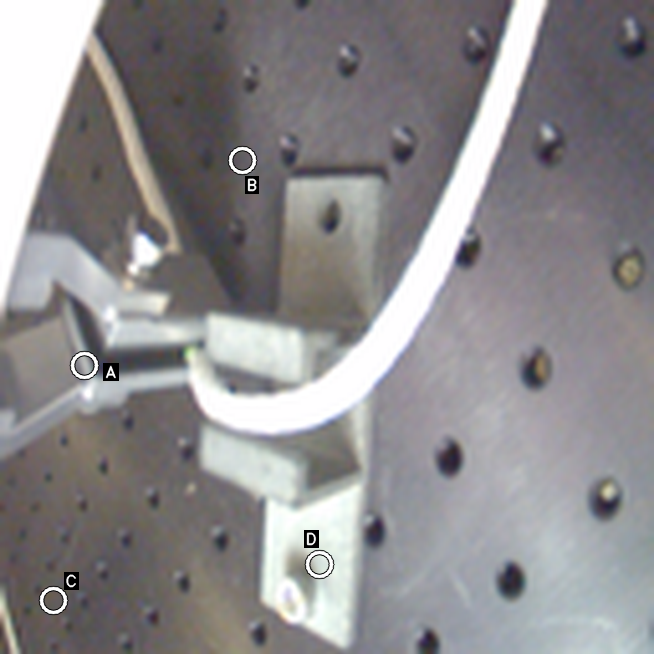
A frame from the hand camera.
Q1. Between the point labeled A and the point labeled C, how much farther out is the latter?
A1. Just about 117 mm.

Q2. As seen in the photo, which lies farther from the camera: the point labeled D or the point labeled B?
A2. My answer is the point labeled B.

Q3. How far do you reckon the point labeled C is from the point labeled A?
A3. Around 170 mm.

